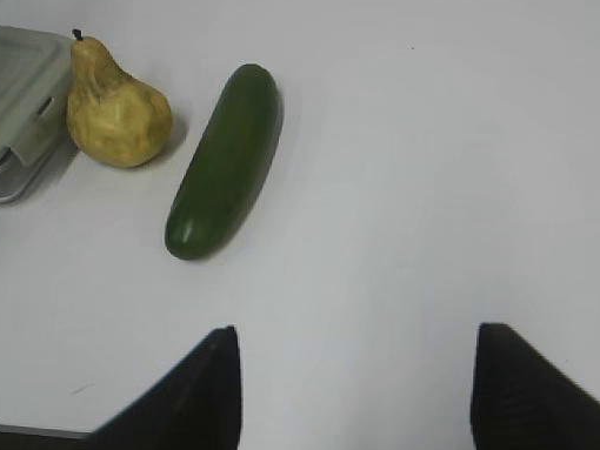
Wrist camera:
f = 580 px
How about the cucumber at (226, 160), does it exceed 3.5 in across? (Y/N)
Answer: N.
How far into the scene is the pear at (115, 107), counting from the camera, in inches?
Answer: 16.3 in.
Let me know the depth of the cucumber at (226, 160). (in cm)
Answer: 41.4 cm.
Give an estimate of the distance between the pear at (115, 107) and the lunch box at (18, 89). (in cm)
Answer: 7.0 cm.
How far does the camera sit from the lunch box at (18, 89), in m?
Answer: 0.412 m.
